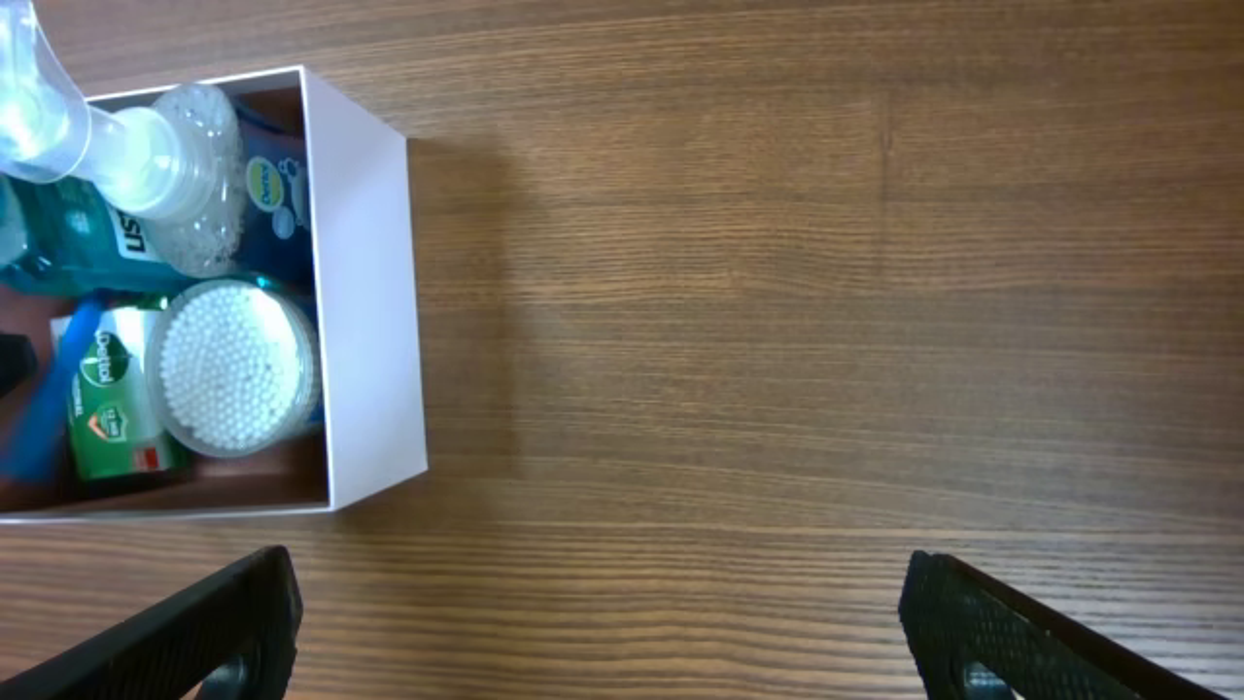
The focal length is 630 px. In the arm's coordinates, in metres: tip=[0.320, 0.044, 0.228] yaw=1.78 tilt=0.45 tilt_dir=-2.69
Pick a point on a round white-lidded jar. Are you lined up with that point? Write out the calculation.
Round white-lidded jar: at (236, 387)
Going straight down, the gripper lands at: (671, 416)
Error right in the image: about -0.195 m
Error up in the image: about 0.017 m
Image right, in the arm's axes = (cos(yaw), sin(yaw)) = (cos(1.78), sin(1.78)) = (-0.208, 0.978)
Image up, in the arm's axes = (-sin(yaw), cos(yaw)) = (-0.978, -0.208)
Move = error right * image right + error up * image up = -0.195 * (-0.208, 0.978) + 0.017 * (-0.978, -0.208) = (0.024, -0.194) m
New position = tip + move = (0.320, 0.044) + (0.024, -0.194) = (0.344, -0.150) m
Distance to move = sqrt(0.024^2 + (-0.194)^2) = 0.195 m
Lined up (within 0.02 m)? 0.195 >= 0.02, so no
